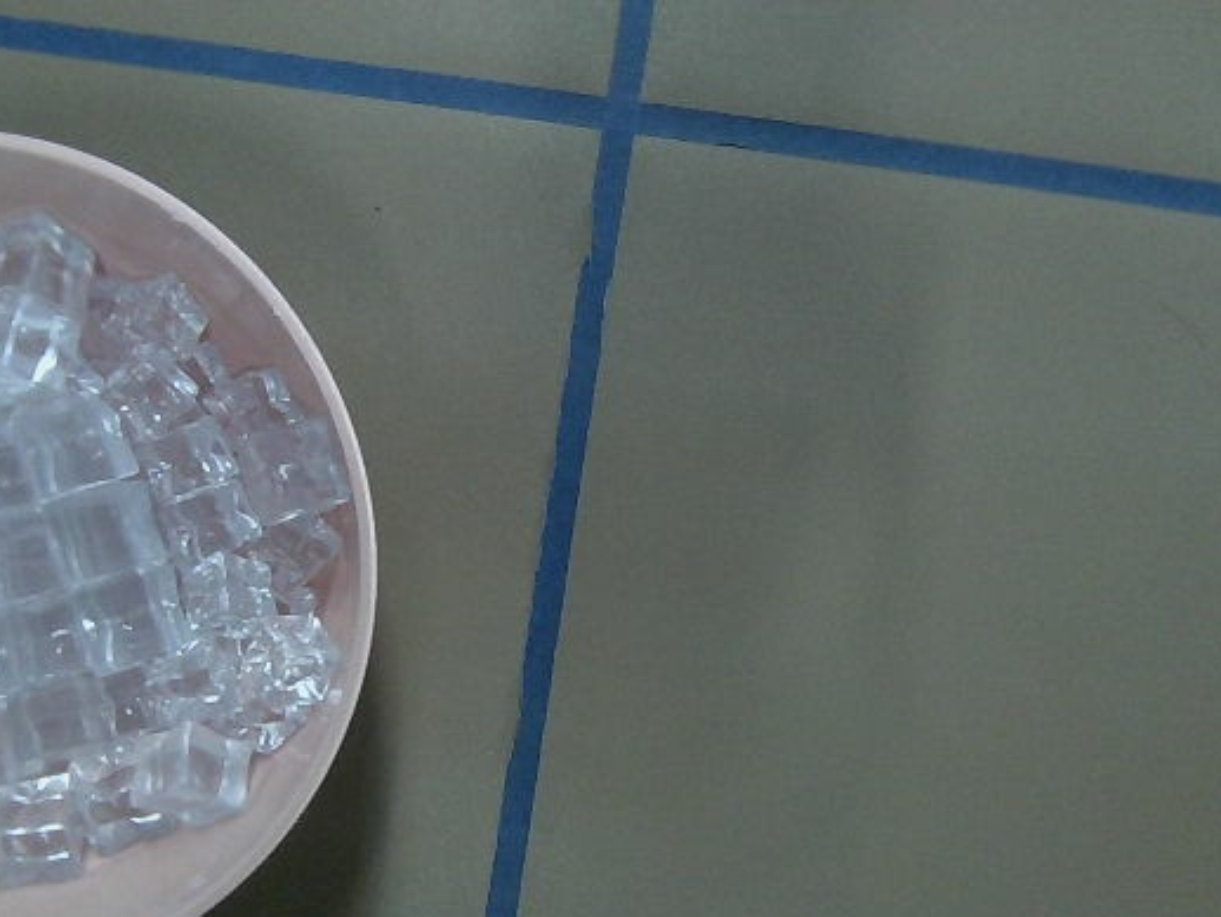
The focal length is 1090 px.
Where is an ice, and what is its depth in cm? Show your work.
Position in the image: (36, 838)
Opposite edges: (23, 780), (43, 880)
Apparent span = sqrt((43 - 23)^2 + (880 - 780)^2) = 102 px
Physical span ≈ 2.8 cm
Distance from the camera = focal length * physical span / apparent span = 1090 * 2.8 / 102 = 29.9 cm
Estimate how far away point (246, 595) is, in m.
0.303
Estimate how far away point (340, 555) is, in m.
0.300
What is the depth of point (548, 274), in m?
0.343
